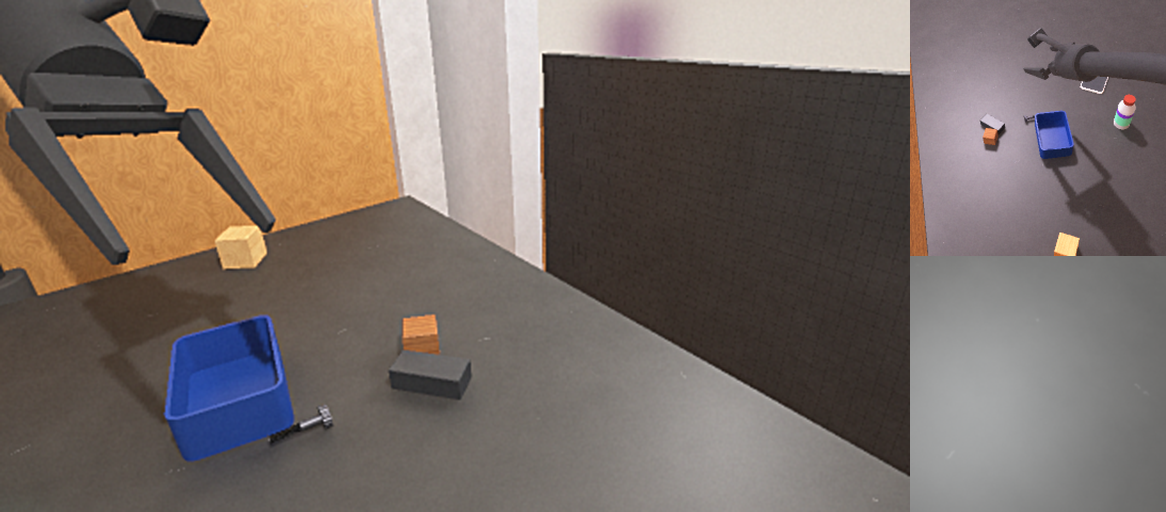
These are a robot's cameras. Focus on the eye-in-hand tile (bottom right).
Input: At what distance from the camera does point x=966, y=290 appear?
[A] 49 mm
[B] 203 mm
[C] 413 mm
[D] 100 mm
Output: [C]
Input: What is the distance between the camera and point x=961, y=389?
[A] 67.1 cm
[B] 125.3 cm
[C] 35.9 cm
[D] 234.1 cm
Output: [C]
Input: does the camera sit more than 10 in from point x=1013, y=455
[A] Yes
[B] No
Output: [A]
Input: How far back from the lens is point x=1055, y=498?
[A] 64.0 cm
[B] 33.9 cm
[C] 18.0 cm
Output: [B]
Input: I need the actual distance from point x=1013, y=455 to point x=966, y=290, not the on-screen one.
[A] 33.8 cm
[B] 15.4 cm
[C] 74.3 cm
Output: [B]
